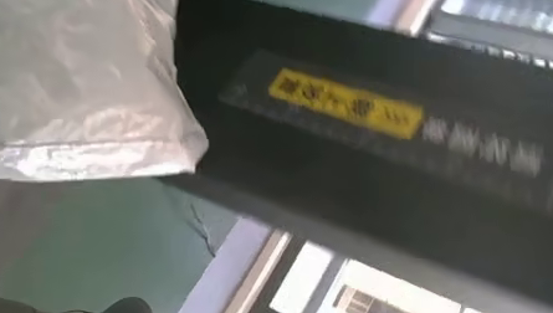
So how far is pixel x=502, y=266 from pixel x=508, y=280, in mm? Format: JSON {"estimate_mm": 7}
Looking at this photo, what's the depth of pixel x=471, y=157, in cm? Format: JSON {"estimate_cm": 29.4}
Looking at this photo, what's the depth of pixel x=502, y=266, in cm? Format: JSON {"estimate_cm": 26.3}
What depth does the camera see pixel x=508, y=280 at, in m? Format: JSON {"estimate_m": 0.259}
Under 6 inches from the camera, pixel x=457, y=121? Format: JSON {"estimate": false}
